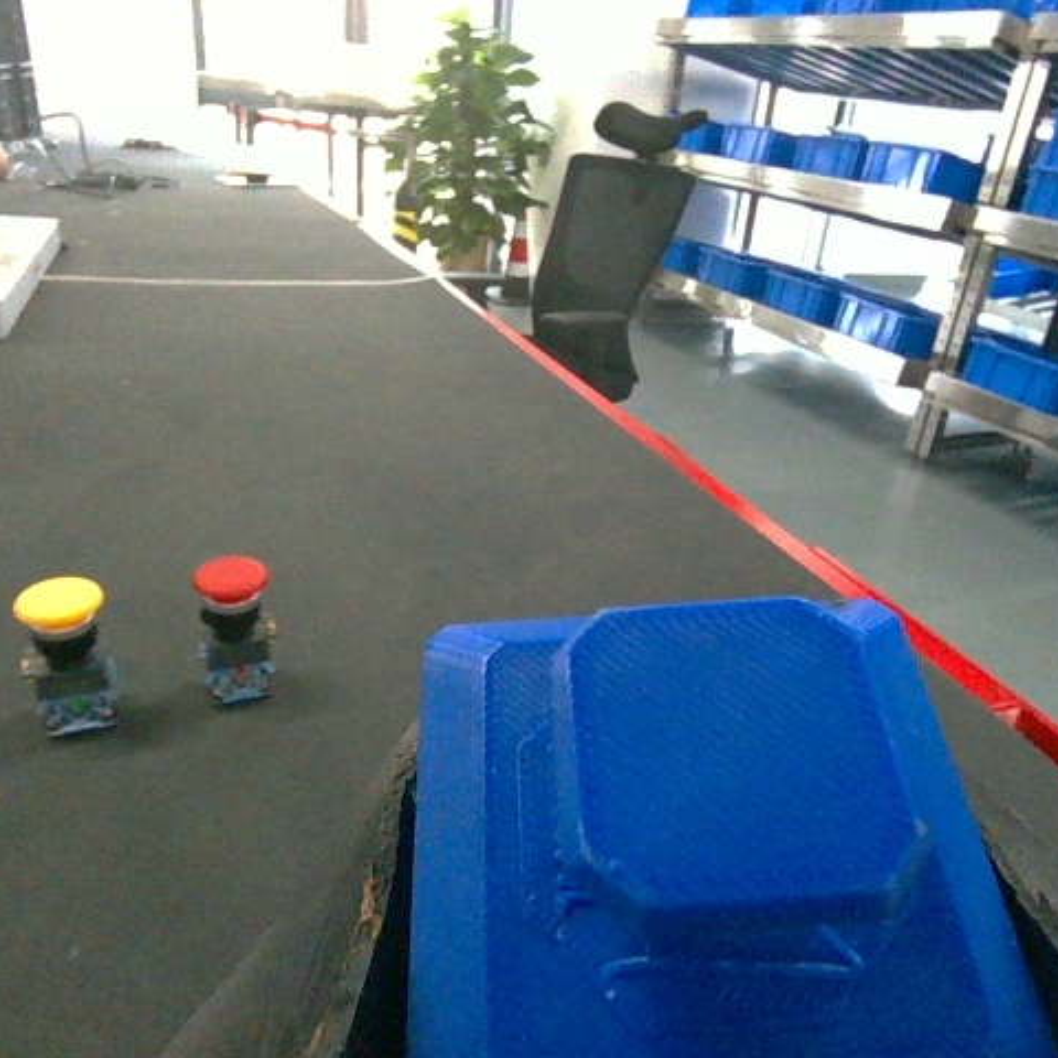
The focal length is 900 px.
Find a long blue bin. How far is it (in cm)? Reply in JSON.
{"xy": [702, 847], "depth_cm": 6.3}
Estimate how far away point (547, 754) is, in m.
0.070
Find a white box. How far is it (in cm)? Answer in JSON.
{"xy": [25, 243], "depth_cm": 124.0}
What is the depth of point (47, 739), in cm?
45.3
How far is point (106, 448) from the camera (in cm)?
79.1
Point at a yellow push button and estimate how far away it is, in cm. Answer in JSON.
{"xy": [60, 605], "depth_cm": 43.1}
